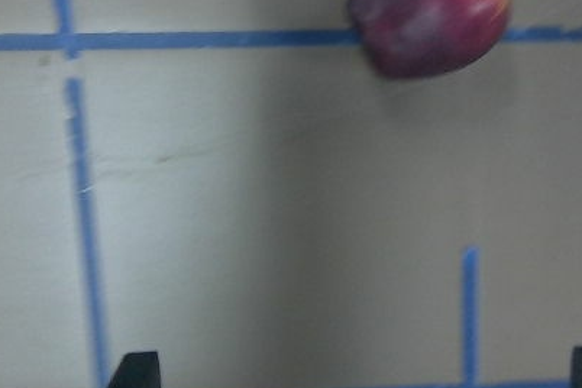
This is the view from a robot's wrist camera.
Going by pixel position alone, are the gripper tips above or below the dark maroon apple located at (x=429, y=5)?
In the photo, the gripper tips are below the dark maroon apple located at (x=429, y=5).
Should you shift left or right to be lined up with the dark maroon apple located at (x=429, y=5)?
Hmm, right.
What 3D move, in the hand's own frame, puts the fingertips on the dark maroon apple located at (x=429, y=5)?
It's 52 millimeters right, 98 millimeters up and 225 millimeters forward.
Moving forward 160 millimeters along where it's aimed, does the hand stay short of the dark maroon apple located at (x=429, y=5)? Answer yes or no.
yes
